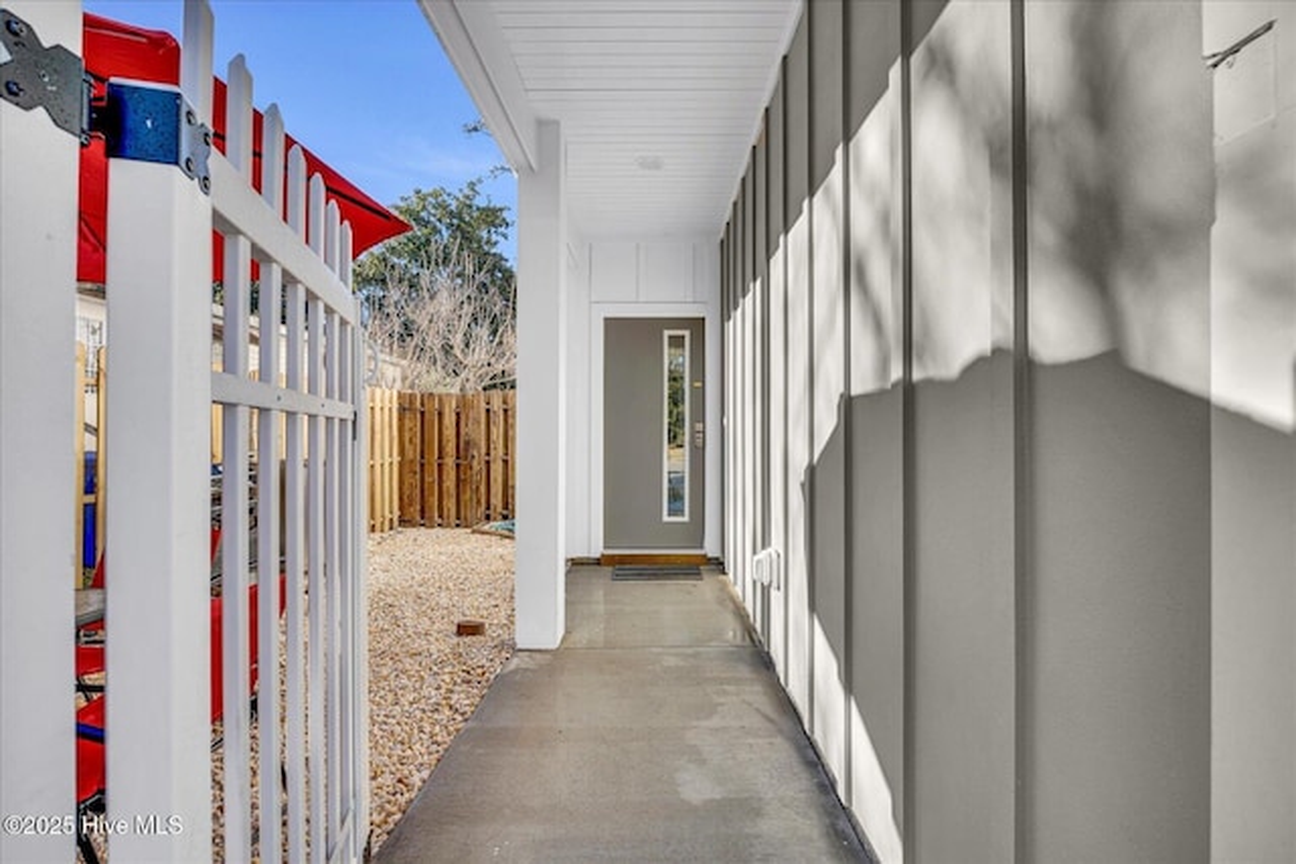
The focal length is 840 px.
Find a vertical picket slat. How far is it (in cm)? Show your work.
Location: (335, 541)
Edge pixels: (335, 207), (335, 832)
Span in pixels = 832 - 207 = 625 px
Real span ≈ 166.8 cm
Depth = focal length × real span / span in pixels = 840 × 166.8 / 625 = 224.2 cm
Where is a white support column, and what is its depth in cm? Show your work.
Location: (541, 397)
Edge pixels: (541, 648), (545, 122)
Span in pixels = √((545 - 541)² + (648 - 122)²) = 526 px
Real span ≈ 269.1 cm
Depth = focal length × real span / span in pixels = 840 × 269.1 / 526 = 429.7 cm
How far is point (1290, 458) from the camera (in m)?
1.295
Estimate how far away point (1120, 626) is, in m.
1.562
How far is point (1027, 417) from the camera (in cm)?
177.1
